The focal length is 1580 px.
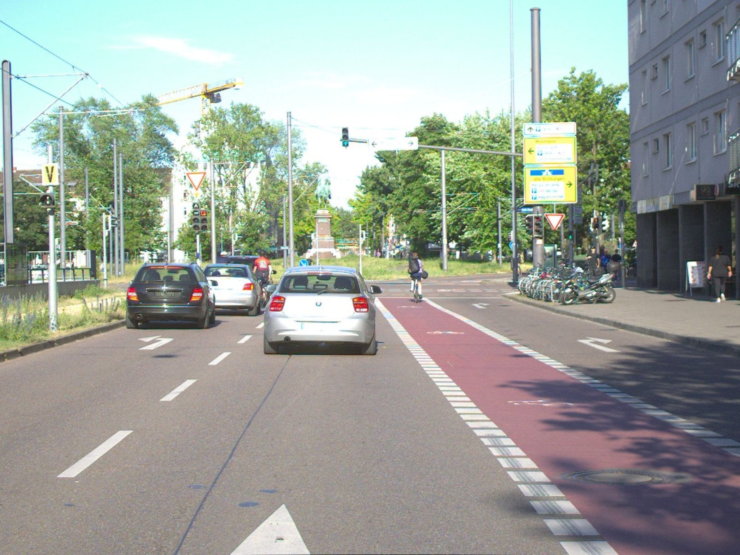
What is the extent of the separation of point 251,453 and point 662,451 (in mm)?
3300

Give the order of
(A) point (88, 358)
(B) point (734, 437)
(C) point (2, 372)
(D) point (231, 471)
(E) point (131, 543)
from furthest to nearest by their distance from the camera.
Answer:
(A) point (88, 358)
(C) point (2, 372)
(B) point (734, 437)
(D) point (231, 471)
(E) point (131, 543)

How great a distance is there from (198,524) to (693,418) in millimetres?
7851

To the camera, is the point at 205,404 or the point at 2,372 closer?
the point at 205,404

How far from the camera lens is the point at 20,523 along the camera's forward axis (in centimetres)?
886

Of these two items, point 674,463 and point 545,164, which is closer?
point 674,463

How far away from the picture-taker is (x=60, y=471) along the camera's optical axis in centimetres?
1118

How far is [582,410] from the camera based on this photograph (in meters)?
16.3

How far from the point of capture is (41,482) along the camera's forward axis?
10.6 m

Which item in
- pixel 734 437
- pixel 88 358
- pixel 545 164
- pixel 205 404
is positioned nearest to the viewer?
pixel 734 437

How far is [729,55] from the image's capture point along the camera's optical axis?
162 feet

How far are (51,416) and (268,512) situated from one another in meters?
6.05

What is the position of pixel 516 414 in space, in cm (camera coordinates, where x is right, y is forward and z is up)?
(146, 1577, -136)

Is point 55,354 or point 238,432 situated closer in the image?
point 238,432

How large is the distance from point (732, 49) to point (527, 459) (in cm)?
3956

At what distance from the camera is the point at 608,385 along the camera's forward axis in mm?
20003

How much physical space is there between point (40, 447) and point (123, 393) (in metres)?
5.41

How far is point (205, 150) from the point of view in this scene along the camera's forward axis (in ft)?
196

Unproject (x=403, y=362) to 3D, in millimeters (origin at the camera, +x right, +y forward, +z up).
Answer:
(508, 23741, -1270)

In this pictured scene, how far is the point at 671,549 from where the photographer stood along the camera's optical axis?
8.34 metres

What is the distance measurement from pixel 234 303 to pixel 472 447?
2921 cm

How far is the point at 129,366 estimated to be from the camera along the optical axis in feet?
71.6

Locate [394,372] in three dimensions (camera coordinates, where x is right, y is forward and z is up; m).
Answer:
(0.34, 21.59, -1.28)
